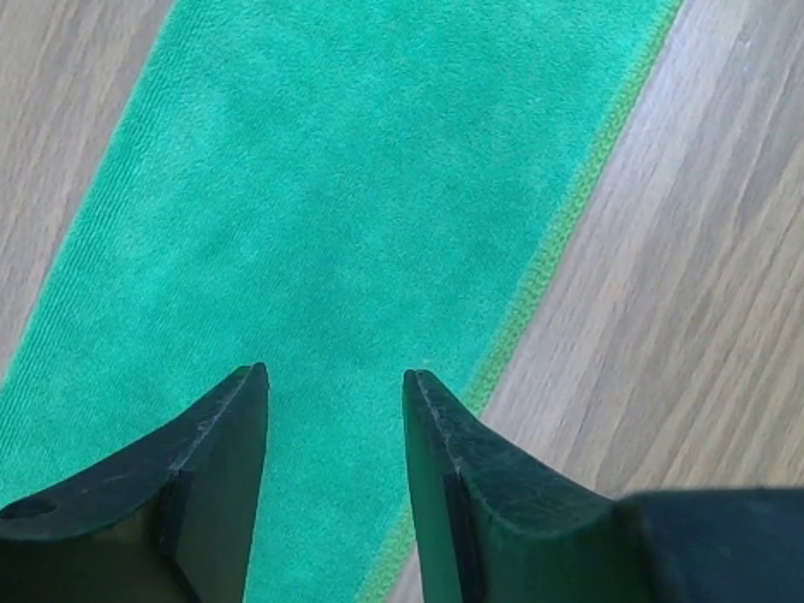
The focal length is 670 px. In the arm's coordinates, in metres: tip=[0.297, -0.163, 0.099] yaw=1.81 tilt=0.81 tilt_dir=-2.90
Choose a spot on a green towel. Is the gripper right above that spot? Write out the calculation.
Green towel: at (383, 98)
Going straight down, the gripper lands at: (345, 334)
Gap right in the picture ~ 0.013 m
Gap up in the picture ~ 0.080 m
Picture right, in the arm's axes = (cos(yaw), sin(yaw)) = (cos(1.81), sin(1.81)) = (-0.237, 0.972)
Picture up, in the arm's axes = (-sin(yaw), cos(yaw)) = (-0.972, -0.237)
Move = gap right * picture right + gap up * picture up = 0.013 * (-0.237, 0.972) + 0.080 * (-0.972, -0.237) = (-0.081, -0.006) m
New position = tip + move = (0.297, -0.163) + (-0.081, -0.006) = (0.216, -0.169) m
Distance to move = sqrt((-0.081)**2 + (-0.006)**2) = 0.081 m
Lined up (within 0.02 m)? 0.081 >= 0.02, so no
